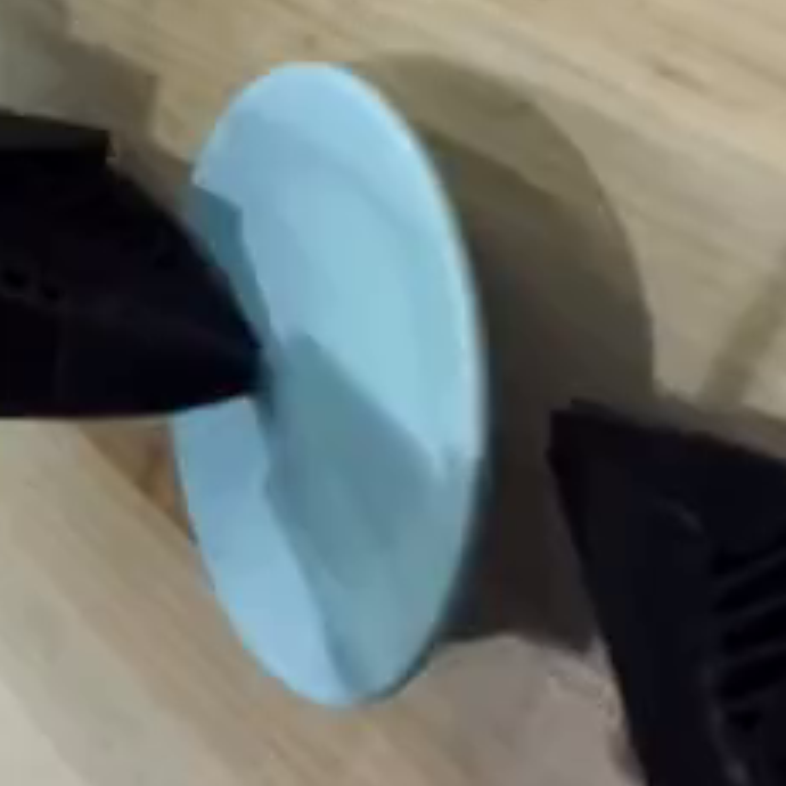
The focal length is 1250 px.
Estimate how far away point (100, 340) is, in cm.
22.7
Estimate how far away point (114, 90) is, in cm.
28.6
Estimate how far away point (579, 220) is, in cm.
21.0
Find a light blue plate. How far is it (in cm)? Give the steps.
Location: (336, 463)
Endpoints: (331, 70), (331, 702)
Apparent size = 702 - 70 = 632 px
Real size ≈ 11.0 cm
Depth = focal length * real size / apparent size = 1250 * 11.0 / 632 = 21.8 cm
